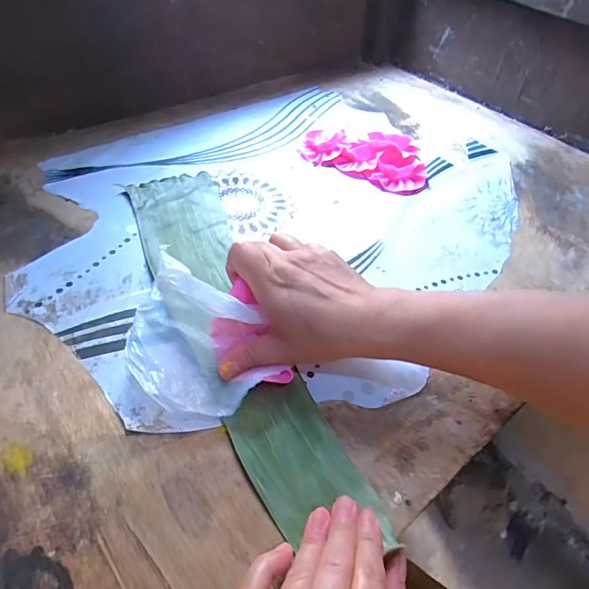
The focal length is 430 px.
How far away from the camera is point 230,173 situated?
48.1cm

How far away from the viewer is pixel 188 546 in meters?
0.239

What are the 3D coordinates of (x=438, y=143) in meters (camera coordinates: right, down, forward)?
(0.189, -0.199, 0.565)

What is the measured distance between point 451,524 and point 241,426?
0.873 meters

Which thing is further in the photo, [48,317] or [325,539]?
[48,317]

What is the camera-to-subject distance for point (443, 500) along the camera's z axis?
0.967 meters

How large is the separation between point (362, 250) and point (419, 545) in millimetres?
781

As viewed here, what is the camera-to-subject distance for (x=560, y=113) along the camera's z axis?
0.580 meters

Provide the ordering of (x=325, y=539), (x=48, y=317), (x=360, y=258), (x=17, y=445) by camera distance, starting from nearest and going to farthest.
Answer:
(x=325, y=539) → (x=17, y=445) → (x=48, y=317) → (x=360, y=258)

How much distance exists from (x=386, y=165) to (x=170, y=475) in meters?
0.390

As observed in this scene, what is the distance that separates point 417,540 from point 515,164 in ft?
2.560

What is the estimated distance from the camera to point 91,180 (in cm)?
45.2

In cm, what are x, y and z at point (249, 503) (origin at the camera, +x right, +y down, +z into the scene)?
(-2.7, 12.4, 25.6)

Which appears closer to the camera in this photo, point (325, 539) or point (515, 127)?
point (325, 539)

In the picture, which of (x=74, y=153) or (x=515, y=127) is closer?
(x=74, y=153)

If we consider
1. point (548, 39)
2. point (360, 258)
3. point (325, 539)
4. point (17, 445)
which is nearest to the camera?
point (325, 539)

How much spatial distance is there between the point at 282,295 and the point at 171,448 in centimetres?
12.1

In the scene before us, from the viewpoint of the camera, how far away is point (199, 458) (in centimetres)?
27.3

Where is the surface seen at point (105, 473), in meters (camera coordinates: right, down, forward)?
(-0.116, 0.109, 0.263)

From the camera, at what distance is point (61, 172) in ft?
1.503

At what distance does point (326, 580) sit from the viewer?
0.204 metres

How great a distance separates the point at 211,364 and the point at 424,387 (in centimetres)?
15.6

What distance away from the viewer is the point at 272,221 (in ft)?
1.411
